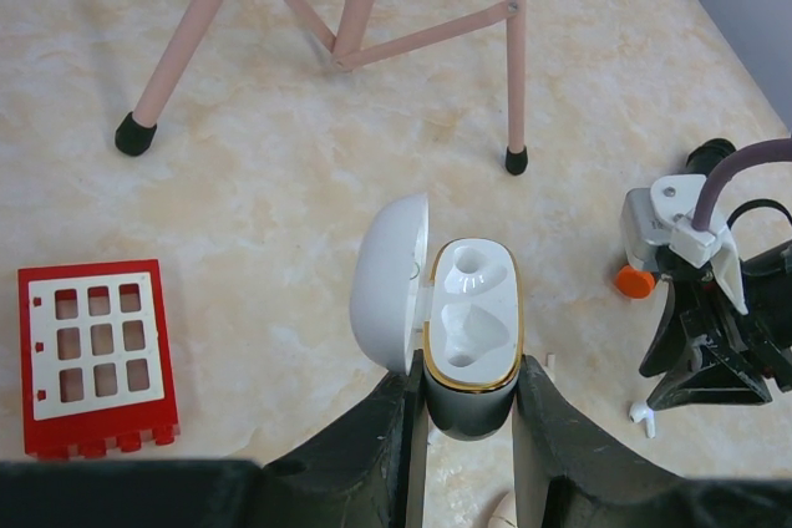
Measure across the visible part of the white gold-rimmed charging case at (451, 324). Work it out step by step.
Real size ≈ 4.3 cm
Endpoints: (357, 262), (517, 368)
Size in pixels = √((517 - 357)² + (368 - 262)²) = 192 px
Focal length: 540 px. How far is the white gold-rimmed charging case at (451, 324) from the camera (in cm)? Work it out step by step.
Distance = focal length · real size / size in pixels = 540 · 4.3 / 192 = 12.1 cm
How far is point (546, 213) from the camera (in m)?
0.49
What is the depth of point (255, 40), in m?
0.43
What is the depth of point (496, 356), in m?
0.12
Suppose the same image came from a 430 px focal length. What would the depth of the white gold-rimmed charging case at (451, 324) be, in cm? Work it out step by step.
Distance = focal length · real size / size in pixels = 430 · 4.3 / 192 = 9.6 cm
